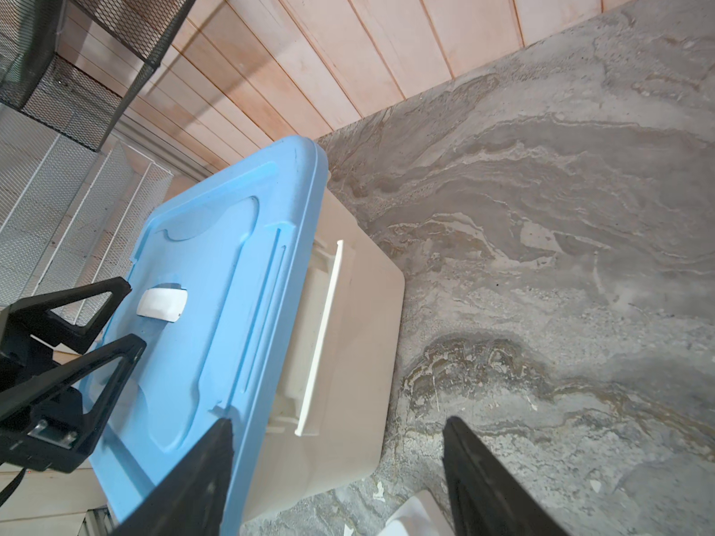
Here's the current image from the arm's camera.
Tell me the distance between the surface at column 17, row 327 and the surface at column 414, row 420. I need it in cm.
My estimate is 34 cm.
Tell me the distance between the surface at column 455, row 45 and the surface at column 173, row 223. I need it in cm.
My estimate is 37 cm.
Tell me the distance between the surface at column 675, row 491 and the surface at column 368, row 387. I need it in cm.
My estimate is 18 cm.
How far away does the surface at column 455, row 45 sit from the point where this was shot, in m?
The camera is 0.35 m from the surface at column 455, row 45.
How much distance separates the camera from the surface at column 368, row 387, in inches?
10 in or so.
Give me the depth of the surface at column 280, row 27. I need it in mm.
Somewhere near 379 mm.
